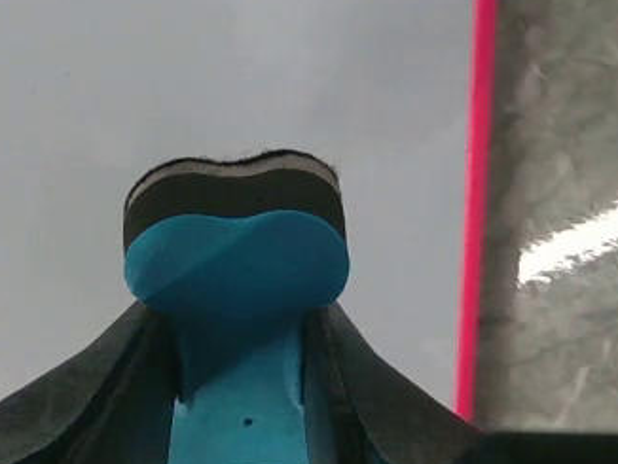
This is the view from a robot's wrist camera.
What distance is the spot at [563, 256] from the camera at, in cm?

~23.8cm

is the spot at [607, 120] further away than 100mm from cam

yes

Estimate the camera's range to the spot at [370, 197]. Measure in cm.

~24.1cm

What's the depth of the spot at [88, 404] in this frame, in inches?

~3.4in

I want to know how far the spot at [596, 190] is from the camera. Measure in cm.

~22.2cm

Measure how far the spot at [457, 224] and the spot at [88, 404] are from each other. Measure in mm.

~177mm

